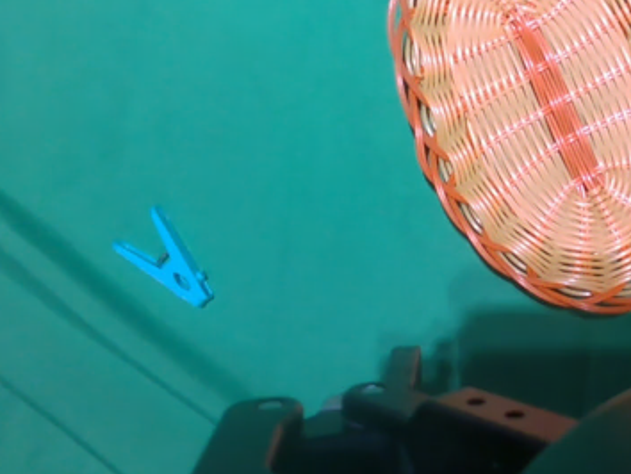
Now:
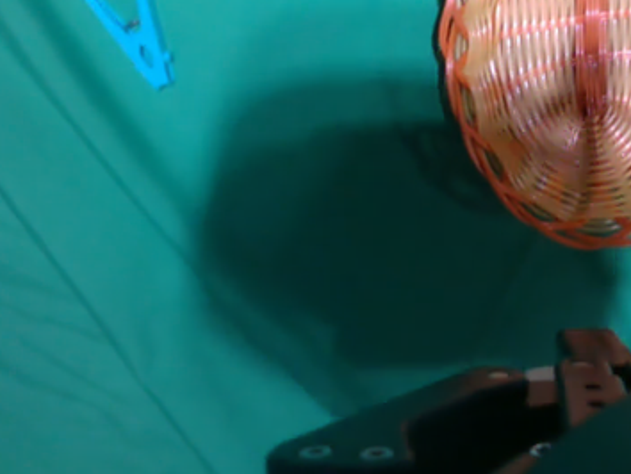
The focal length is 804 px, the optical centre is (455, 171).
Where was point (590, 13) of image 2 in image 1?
[554, 101]
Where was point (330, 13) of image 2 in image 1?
[328, 186]
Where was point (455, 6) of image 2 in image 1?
[426, 135]
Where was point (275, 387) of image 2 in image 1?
out of view
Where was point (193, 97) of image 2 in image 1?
[234, 304]
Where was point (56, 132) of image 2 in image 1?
[126, 380]
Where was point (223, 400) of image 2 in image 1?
out of view
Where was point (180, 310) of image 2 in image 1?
out of view
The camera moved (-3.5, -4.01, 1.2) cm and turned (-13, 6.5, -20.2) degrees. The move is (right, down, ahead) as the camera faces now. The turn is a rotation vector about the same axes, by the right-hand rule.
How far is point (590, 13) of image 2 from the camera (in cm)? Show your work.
Match in image 1: (554, 101)
Lens distortion: small
Without the rotation = (554, 101) rotated by (13, -6.5, 20.2) degrees = (517, -60)
Shift in x = 517 - 590 = -73 px
Pixels from centre = 517 - 455 = 62 px
Depth = (focal length * move right - pixels from centre * move ahead) / shift = (804 * (-3.5) - 62 * 1.2) / (-73) = (-2814 - 74.4) / (-73) = -2888.4 / (-73) = 39.6 cm
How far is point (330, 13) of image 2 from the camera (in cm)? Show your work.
Match in image 1: (328, 186)
Lens distortion: small
Without the rotation = (328, 186) rotated by (13, -6.5, 20.2) degrees = (265, -62)
Shift in y = -62 - 13 = -75 px
Pixels from centre = -62 - 171 = -233 px
Depth = (focal length * move down - pixels from centre * move ahead) / shift = (804 * (-4.01) - (-233) * 1.2) / (-75) = (-3224.04 - (-279.6)) / (-75) = -2944.44 / (-75) = 39.3 cm
